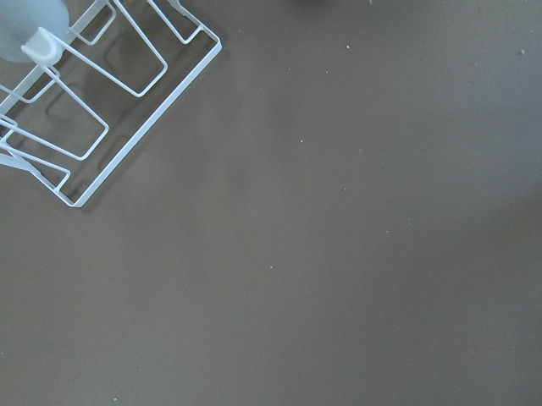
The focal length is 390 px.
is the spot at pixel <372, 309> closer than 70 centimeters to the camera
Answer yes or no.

yes

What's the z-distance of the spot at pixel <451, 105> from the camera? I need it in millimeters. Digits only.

403

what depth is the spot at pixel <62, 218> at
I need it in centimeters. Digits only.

40

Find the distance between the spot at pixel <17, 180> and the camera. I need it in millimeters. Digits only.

407

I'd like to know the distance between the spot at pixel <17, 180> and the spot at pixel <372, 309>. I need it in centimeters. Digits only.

39

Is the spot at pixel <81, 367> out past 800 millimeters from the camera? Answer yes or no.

no

